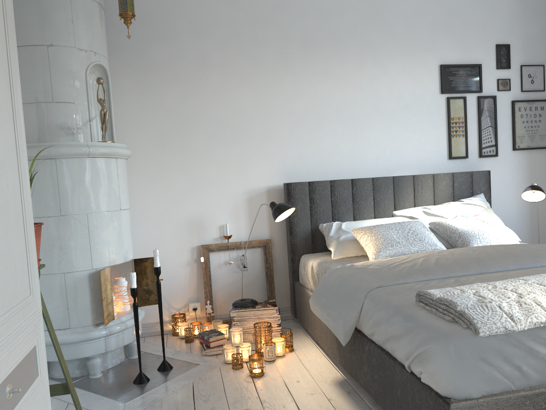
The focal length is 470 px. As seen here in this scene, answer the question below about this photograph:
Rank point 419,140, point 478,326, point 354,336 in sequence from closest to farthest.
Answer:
point 478,326, point 354,336, point 419,140

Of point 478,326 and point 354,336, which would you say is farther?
point 354,336

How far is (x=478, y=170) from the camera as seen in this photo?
3.93 metres

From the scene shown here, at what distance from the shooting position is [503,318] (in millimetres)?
1577

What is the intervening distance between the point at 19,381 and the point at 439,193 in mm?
3312

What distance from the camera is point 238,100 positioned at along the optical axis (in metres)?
3.51

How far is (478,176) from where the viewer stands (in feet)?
12.3

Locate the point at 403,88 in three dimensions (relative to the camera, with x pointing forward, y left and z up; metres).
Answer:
(3.77, -1.04, 0.99)

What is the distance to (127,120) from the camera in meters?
3.36

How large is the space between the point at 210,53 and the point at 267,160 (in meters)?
0.88

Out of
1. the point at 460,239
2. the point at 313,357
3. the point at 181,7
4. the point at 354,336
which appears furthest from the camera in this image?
the point at 181,7

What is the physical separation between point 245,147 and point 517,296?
89.6 inches

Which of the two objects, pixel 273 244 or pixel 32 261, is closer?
pixel 32 261

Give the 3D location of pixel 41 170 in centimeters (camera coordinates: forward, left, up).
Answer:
(256, 125, 23)

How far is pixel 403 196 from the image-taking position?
143 inches

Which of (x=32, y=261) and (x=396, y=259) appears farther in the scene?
(x=396, y=259)

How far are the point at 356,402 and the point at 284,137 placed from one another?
2.02m

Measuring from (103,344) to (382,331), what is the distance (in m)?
1.62

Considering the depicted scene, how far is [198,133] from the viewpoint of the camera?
3.47 metres

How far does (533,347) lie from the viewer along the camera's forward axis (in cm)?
157

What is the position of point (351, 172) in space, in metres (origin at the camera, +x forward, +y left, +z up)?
(3.72, -0.62, 0.33)

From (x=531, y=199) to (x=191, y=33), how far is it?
2751 mm

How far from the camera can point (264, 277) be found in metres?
3.62
